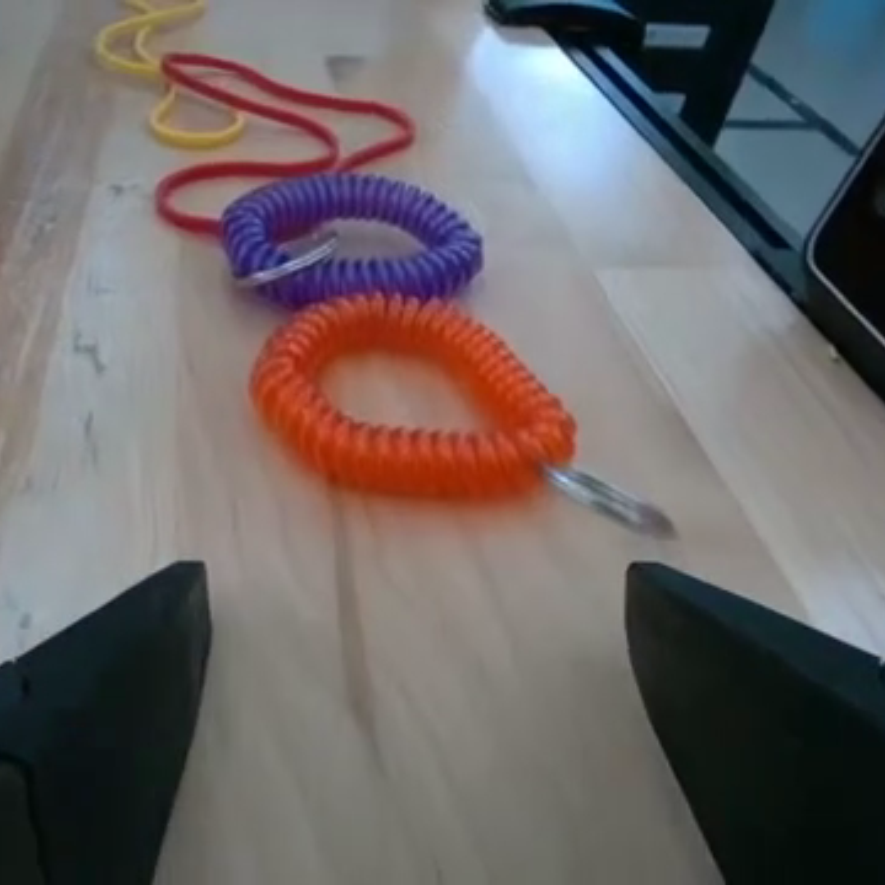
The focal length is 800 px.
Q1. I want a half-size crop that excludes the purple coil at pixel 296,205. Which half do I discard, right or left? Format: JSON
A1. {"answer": "left"}

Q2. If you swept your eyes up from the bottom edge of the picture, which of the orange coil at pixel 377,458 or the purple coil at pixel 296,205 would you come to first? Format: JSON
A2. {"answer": "the orange coil"}

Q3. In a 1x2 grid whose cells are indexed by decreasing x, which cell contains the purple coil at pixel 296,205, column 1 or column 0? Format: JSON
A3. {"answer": "column 1"}

